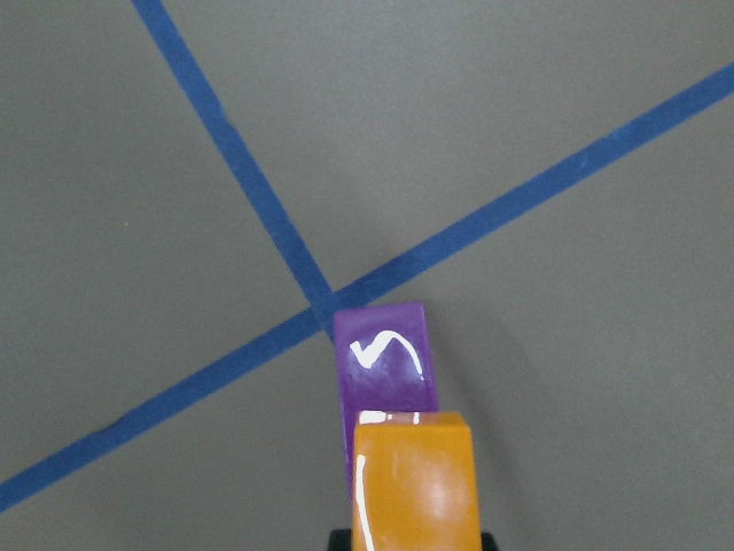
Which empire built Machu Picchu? The Inca Empire
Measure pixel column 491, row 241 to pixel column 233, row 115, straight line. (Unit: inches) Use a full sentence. The segment joining pixel column 491, row 241 and pixel column 233, row 115 has a length of 4.3 in.
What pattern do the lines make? Two straight lines meet at roughly a right angle.
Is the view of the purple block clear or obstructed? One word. Obstructed
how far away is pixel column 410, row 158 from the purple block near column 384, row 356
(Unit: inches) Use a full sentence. Measured point to point, the purple block near column 384, row 356 and pixel column 410, row 158 are 3.0 in apart.
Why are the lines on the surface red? The lines on the surface are blue, not red.
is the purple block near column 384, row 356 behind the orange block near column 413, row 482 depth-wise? yes
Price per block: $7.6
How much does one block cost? One block costs $7.6.
